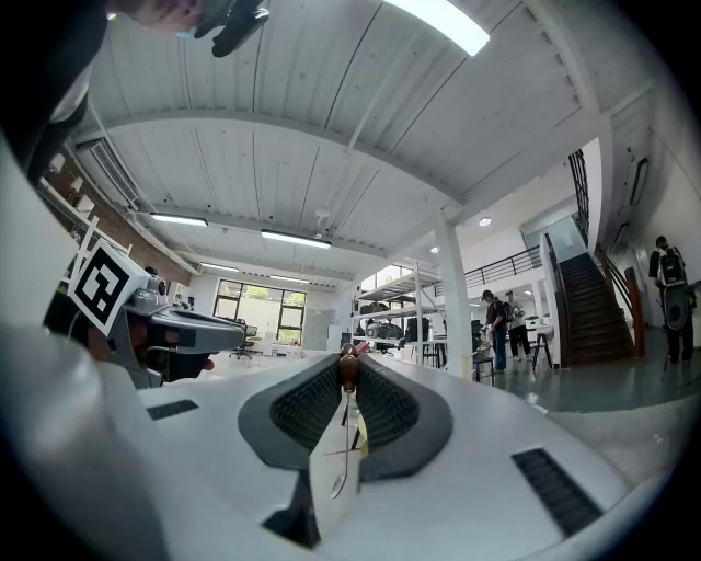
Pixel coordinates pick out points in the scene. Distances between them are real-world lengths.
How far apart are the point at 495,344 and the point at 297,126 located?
4.738m

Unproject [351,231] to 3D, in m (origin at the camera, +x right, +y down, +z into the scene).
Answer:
(-0.011, -0.858, 3.087)

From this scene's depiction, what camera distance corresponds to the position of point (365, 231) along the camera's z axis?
306.8cm

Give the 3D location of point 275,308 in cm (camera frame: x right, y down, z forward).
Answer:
(-276.8, 115.2, 566.5)

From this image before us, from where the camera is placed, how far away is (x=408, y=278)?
2217 mm

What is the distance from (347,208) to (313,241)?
2.584 ft

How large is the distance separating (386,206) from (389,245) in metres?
1.257

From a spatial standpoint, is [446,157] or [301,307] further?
[301,307]

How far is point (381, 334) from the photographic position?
8.729ft

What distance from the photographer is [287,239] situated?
2653 millimetres

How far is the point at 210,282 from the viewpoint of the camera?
5.138m

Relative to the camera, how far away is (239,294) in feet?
17.791

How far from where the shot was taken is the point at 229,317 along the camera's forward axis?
202.90 inches

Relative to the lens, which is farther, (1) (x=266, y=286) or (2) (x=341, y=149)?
(1) (x=266, y=286)

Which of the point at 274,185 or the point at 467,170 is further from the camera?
the point at 274,185

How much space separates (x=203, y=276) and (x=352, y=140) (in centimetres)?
692.7

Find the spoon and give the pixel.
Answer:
[348,376]

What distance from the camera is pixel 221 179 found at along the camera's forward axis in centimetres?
179.7
